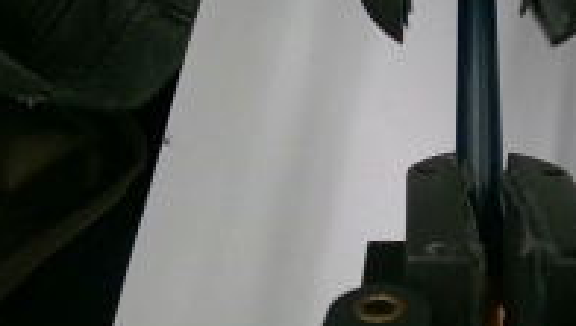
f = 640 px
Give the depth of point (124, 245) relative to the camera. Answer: Around 34.2 centimeters.
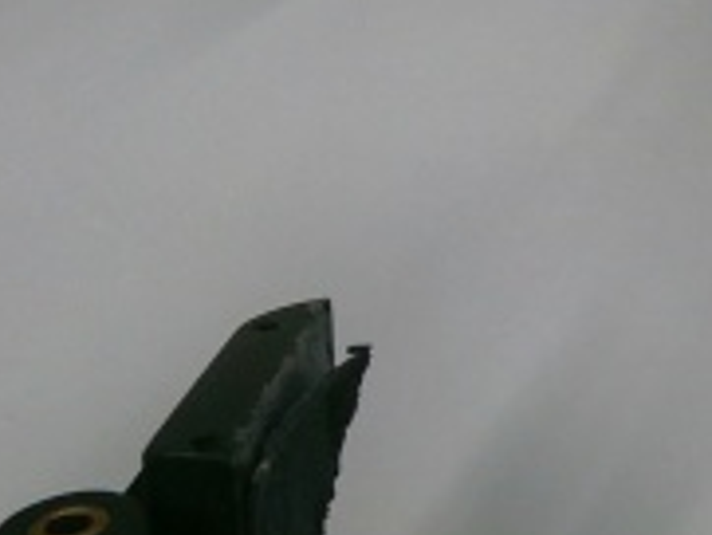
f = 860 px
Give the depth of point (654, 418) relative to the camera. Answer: Around 18.7 centimeters.
